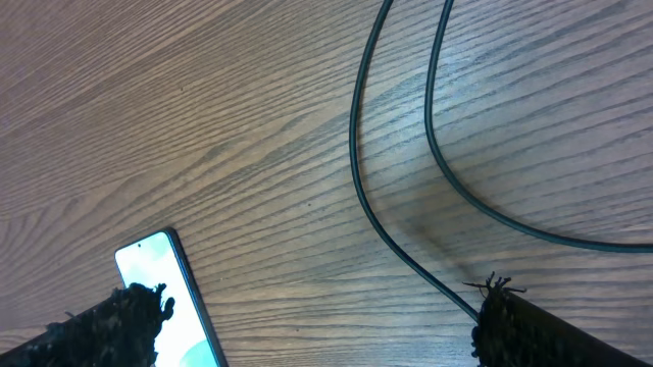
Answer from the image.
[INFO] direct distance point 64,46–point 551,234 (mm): 434
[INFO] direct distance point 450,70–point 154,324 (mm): 201
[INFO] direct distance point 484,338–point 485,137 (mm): 139
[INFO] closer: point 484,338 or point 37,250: point 484,338
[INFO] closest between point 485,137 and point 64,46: point 485,137
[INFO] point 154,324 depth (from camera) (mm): 92
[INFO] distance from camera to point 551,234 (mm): 193
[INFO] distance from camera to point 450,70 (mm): 205
